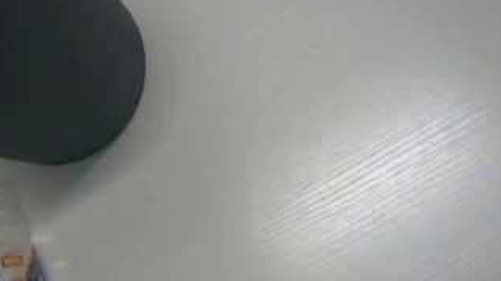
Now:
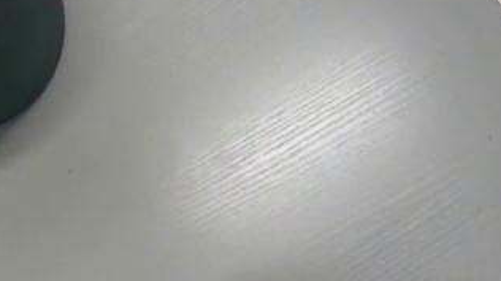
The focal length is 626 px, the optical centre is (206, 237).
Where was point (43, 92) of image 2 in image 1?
[125, 128]
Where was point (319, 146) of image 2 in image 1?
[377, 175]
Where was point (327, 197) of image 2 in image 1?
[385, 223]
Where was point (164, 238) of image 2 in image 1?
[230, 260]
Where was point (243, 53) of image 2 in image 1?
[305, 90]
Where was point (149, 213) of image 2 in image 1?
[218, 237]
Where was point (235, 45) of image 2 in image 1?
[298, 83]
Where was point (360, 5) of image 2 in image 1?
[416, 43]
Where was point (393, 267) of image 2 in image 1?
out of view
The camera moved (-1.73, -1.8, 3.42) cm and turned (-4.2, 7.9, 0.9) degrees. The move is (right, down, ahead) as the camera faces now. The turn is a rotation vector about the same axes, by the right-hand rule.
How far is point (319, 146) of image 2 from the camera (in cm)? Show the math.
Same point in image 1: (377, 175)
Lens distortion: small
Corrected for the turn = (377, 175) rotated by (4.2, -7.9, -0.9) degrees = (287, 129)
Parallax in x = 287 - 319 = -32 px
Pixels from centre = 287 - 206 = 81 px
Depth = (focal length · move right - pixels from centre · move ahead) / parallax = (626 · (-1.73) - 81 · 3.42) / (-32) = (-1082.98 - 277.02) / (-32) = -1360 / (-32) = 42.5 cm
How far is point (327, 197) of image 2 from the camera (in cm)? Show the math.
Same point in image 1: (385, 223)
Lens distortion: small
Corrected for the turn = (385, 223) rotated by (4.2, -7.9, -0.9) degrees = (295, 176)
Parallax in x = 295 - 327 = -32 px
Pixels from centre = 295 - 206 = 89 px
Depth = (focal length · move right - pixels from centre · move ahead) / parallax = (626 · (-1.73) - 89 · 3.42) / (-32) = (-1082.98 - 304.38) / (-32) = -1387.36 / (-32) = 43.4 cm
